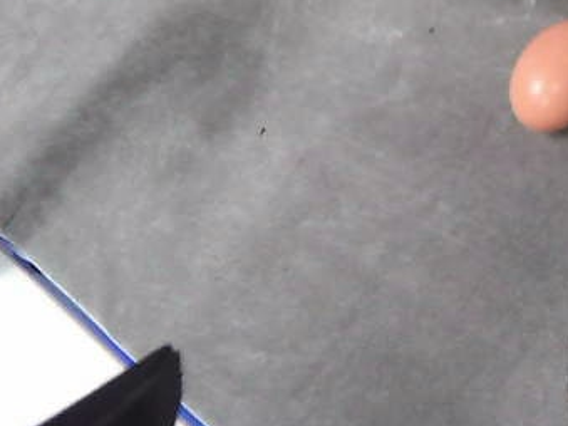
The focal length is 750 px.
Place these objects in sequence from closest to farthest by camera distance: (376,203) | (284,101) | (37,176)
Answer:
(376,203), (284,101), (37,176)

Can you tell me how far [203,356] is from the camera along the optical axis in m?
0.416

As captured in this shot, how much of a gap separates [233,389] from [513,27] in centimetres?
24.5

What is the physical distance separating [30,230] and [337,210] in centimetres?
24.5

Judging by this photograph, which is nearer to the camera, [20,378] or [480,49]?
[480,49]

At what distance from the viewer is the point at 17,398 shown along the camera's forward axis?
490mm

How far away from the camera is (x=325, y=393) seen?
1.200ft

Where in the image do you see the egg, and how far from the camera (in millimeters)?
(562, 77), 335 millimeters

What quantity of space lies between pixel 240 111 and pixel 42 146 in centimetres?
18.0

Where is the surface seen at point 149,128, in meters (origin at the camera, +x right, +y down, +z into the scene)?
(-0.091, -0.058, 0.532)

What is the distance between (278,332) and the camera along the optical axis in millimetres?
396

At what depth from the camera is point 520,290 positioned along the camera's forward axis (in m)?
0.333

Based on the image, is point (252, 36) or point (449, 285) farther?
point (252, 36)

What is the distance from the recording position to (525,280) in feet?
1.098

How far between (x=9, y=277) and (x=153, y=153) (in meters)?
0.133

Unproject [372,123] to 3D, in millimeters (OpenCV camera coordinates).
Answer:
(50, -51, 426)

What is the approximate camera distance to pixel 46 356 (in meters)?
0.491

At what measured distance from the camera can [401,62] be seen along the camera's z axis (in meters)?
0.435
